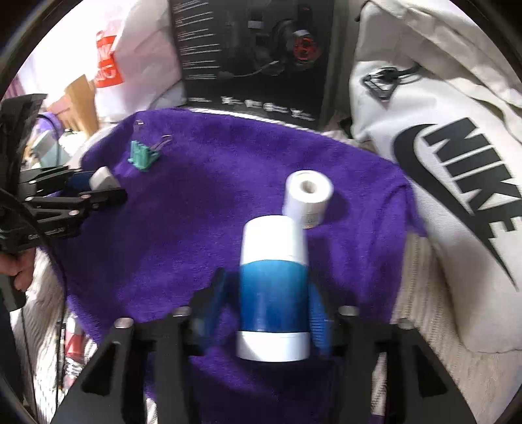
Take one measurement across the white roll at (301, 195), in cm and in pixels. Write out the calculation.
Real size: about 2.8 cm
Opposite edges: (285, 189), (326, 206)
Size in the image = sqrt((326 - 285)^2 + (206 - 189)^2) = 44 px
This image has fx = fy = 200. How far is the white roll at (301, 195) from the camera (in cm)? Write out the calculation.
Depth = focal length * real size / size in the image = 200 * 2.8 / 44 = 12.7 cm
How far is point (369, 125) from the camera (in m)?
0.155
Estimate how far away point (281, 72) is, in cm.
17.1
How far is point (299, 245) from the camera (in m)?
0.102
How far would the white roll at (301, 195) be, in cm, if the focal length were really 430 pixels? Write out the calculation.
Depth = focal length * real size / size in the image = 430 * 2.8 / 44 = 27.4 cm
